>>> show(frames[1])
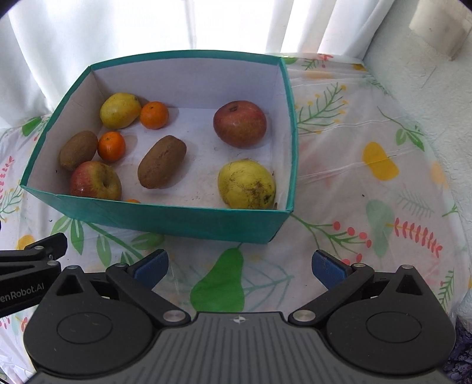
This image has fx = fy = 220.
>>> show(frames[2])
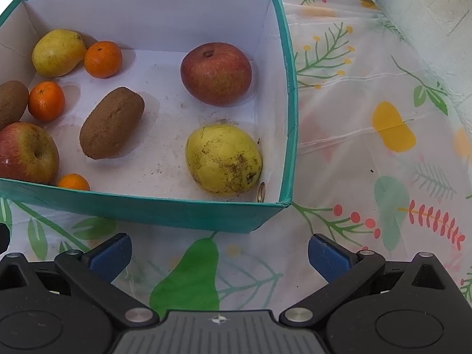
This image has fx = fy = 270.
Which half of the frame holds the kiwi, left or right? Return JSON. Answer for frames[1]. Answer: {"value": "left"}
